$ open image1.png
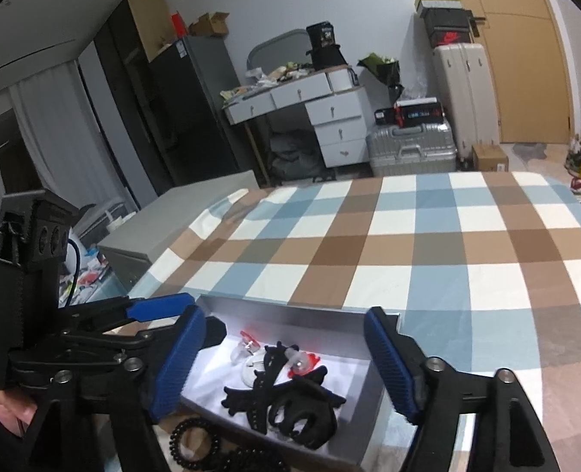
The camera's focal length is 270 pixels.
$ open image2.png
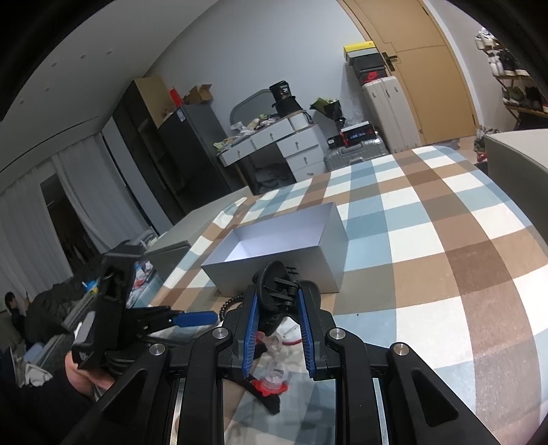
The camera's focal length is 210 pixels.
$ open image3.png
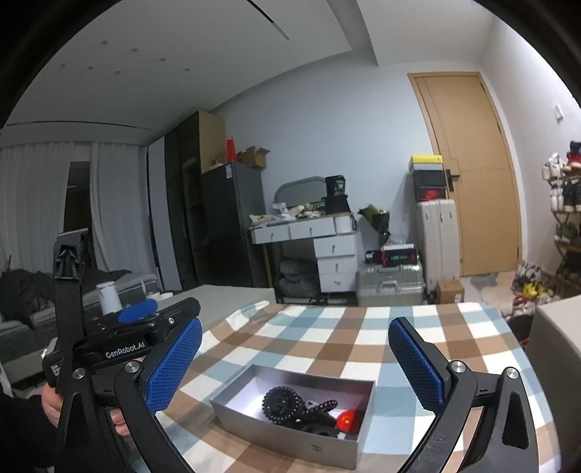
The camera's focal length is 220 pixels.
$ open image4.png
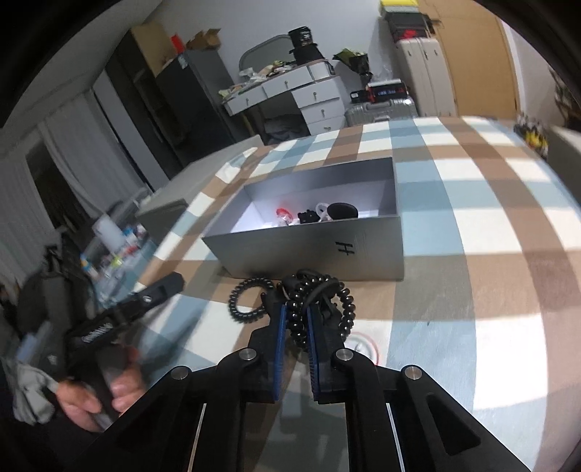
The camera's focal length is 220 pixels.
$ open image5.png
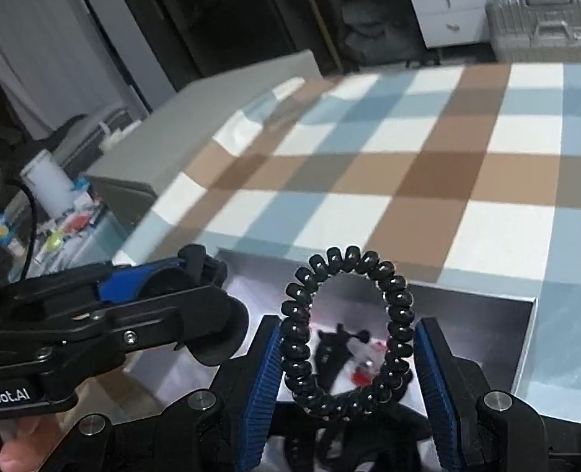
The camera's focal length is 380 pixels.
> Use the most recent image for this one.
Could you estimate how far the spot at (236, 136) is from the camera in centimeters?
50.7
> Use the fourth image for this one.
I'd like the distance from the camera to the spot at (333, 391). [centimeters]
6.6
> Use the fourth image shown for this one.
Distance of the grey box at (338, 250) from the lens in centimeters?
16.1
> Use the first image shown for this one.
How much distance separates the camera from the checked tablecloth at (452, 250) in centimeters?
26.4
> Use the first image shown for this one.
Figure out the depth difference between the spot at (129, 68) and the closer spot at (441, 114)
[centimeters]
79.2
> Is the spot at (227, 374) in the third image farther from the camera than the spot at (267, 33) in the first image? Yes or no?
no
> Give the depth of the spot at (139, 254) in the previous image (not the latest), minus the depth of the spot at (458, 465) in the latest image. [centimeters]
68.2
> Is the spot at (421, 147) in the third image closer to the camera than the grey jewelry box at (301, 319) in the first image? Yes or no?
no
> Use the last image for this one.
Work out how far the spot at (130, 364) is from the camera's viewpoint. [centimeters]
19.3
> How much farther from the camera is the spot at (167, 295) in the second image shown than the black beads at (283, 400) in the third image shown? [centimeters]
18.0
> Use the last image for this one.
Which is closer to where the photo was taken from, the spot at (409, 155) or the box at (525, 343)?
box at (525, 343)
